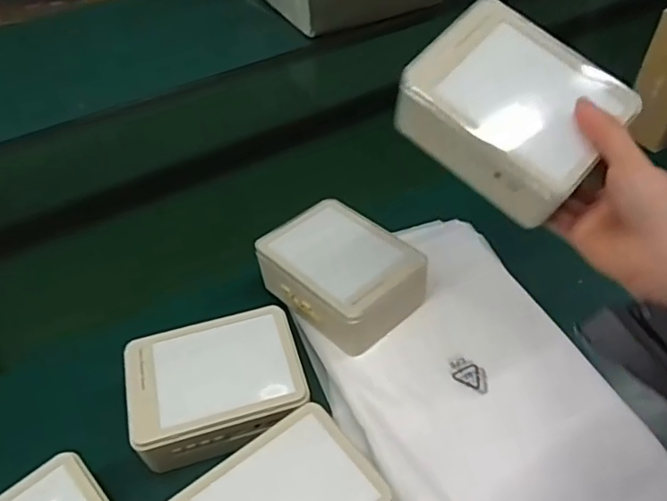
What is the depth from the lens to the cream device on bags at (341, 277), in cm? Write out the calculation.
Edges: (283, 224), (405, 319)
Physical span across the view ≈ 15.0 cm
Span in pixels = √((405 − 283)² + (319 − 224)²) = 155 px
Focal length ≈ 560 px
Depth = focal length × physical span / span in pixels = 560 × 15.0 / 155 = 54.2 cm
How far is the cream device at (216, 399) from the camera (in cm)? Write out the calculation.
Edges: (127, 411), (302, 366)
Physical span across the view ≈ 15.4 cm
Span in pixels = √((302 − 127)² + (411 − 366)²) = 181 px
Depth = focal length × physical span / span in pixels = 560 × 15.4 / 181 = 47.6 cm
